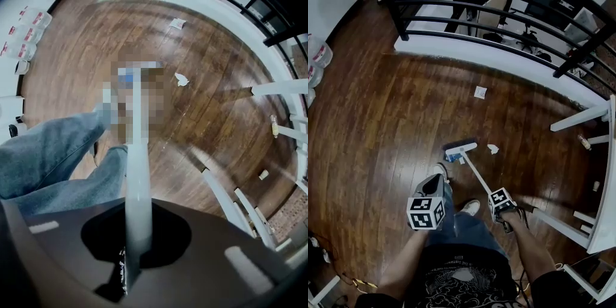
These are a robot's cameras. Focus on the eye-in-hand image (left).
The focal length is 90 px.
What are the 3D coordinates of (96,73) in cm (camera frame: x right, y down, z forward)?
(-37.5, -56.6, 42.4)

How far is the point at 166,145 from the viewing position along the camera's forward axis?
62.3 cm

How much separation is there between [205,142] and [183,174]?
0.293 meters

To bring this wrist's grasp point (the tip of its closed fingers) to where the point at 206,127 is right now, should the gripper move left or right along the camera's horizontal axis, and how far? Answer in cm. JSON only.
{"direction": "right", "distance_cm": 37.4}

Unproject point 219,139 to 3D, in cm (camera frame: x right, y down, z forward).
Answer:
(46.4, -10.0, 58.3)

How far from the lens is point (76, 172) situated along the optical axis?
79.2cm

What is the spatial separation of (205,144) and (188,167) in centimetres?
20.7

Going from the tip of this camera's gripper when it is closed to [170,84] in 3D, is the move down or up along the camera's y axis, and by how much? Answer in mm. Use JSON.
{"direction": "up", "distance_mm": 463}

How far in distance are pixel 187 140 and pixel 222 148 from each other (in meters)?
0.283

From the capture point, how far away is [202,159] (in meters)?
0.648

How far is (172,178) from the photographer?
0.731 m

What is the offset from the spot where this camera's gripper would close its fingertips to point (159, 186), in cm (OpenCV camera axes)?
(7.6, 23.5, 66.6)

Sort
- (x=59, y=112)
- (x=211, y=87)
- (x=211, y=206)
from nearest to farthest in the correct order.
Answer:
(x=211, y=87) < (x=59, y=112) < (x=211, y=206)

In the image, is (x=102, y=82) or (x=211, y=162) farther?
(x=211, y=162)

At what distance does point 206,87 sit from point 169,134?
0.384 meters

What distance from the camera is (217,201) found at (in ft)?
2.711

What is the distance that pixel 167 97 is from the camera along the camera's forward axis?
0.499 m

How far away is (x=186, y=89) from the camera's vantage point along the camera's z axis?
472 millimetres

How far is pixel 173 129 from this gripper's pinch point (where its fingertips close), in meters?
0.537

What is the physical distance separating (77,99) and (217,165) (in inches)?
48.19

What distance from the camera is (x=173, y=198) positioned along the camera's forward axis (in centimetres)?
82.4

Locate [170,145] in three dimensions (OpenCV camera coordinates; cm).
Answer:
(10.9, -5.5, 62.2)

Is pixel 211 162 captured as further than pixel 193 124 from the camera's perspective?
Yes

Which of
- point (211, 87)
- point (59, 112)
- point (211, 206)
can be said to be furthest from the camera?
point (211, 206)

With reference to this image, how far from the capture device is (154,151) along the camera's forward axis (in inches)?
25.37

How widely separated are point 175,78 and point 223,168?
0.746m

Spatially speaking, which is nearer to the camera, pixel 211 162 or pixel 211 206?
pixel 211 162
